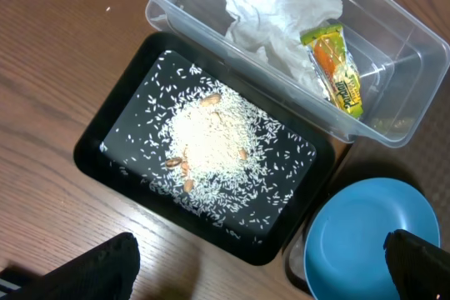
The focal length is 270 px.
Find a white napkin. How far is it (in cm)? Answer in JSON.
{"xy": [268, 26], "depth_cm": 33.5}
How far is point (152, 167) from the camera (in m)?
0.35
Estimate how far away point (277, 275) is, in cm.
39.2
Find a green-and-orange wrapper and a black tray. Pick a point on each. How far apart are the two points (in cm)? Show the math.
Green-and-orange wrapper: pixel (323, 41), depth ≈ 32.8 cm
Black tray: pixel (103, 167), depth ≈ 33.8 cm
Gap in the image plane ≈ 31.5 cm
Depth gap = 33.8 - 32.8 = 1.0 cm
Distance = sqrt(gap in the image plane^2 + depth gap^2) = sqrt(31.5^2 + 1.0^2) = 31.5 cm
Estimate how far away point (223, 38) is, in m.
0.27
